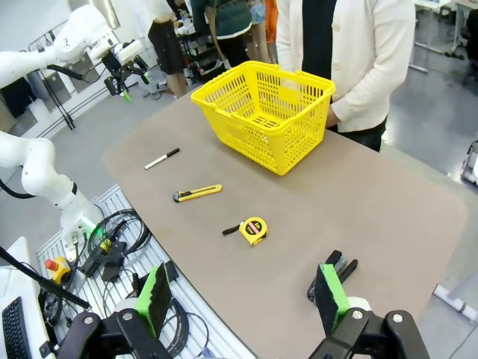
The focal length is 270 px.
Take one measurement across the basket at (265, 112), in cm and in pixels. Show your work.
Real size ≈ 28.1 cm
Edges: (237, 151), (284, 70)
Apparent size = √((284 - 237)² + (151 - 70)²) = 94 px
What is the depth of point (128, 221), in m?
0.942
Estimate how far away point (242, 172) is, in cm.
76.9
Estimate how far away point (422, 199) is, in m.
0.567
